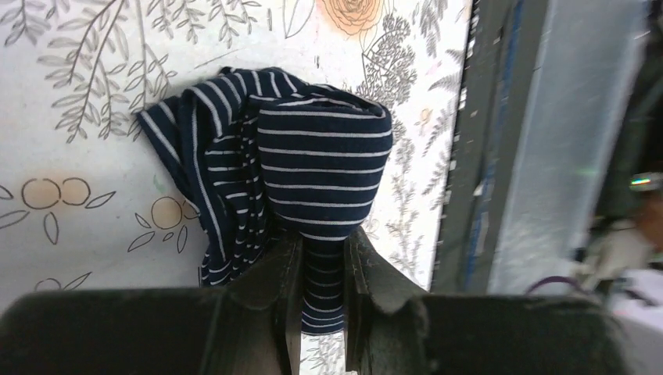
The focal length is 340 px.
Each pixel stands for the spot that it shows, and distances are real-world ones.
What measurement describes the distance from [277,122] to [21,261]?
0.088m

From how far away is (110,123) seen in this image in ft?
0.350

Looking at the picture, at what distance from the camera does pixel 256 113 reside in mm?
118

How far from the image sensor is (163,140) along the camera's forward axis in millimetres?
112

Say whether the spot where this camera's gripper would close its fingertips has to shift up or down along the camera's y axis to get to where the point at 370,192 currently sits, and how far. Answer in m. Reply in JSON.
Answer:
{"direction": "up", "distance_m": 0.018}

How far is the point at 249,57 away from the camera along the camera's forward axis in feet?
0.431

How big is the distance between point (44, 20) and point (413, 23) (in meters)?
0.165

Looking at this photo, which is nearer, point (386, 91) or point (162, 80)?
point (162, 80)

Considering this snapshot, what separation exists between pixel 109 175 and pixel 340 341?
0.170 metres

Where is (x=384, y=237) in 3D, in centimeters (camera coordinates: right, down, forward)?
(3.4, 3.0, 22.1)

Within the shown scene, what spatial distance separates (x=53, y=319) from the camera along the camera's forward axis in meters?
0.031

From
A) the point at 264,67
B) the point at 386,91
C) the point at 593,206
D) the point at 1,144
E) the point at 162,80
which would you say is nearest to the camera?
the point at 1,144

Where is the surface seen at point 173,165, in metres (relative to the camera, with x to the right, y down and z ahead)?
(-0.055, -0.009, 0.116)

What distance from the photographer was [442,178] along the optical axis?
25.0cm

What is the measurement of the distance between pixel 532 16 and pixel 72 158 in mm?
327

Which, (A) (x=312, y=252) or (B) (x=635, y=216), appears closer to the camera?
(A) (x=312, y=252)

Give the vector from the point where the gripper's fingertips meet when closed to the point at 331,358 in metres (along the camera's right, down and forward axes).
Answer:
(0.001, 0.090, 0.068)

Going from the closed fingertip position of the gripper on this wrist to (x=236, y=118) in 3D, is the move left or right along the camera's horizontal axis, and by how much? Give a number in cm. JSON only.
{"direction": "left", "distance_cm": 3.2}

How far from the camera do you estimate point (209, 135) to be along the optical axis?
0.117 m

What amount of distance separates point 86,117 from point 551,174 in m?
0.472

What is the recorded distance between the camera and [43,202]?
0.101 meters

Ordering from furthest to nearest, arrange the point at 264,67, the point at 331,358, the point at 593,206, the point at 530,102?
the point at 593,206 > the point at 530,102 > the point at 331,358 > the point at 264,67

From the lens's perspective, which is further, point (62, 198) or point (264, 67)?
point (264, 67)

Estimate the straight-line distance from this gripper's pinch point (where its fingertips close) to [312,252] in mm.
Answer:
27

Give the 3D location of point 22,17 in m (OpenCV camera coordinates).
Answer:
(-0.082, -0.046, 0.088)

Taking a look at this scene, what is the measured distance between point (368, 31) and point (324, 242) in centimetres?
11.1

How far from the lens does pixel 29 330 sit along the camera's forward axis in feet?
0.100
